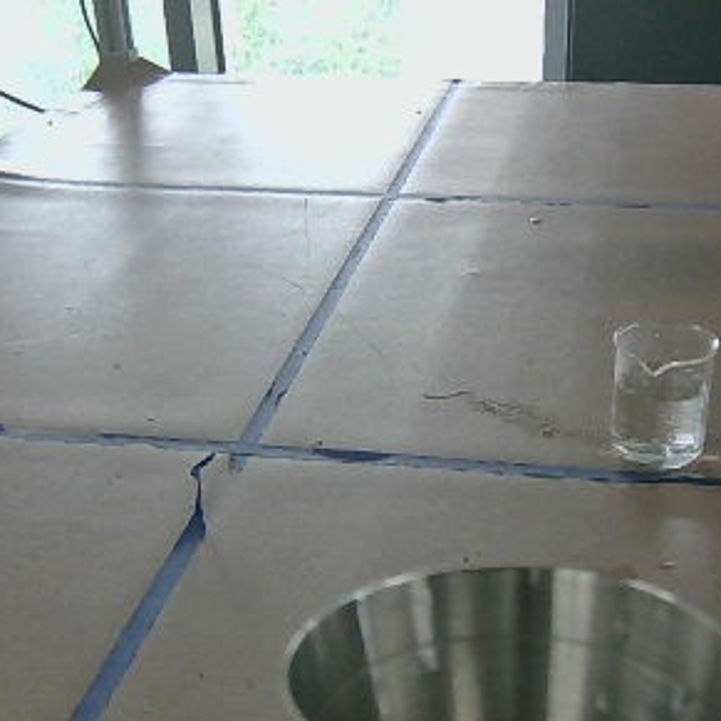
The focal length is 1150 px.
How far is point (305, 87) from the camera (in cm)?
123.6
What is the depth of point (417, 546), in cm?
50.9
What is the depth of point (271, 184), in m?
0.95
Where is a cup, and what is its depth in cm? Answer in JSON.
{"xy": [665, 424], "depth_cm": 55.6}
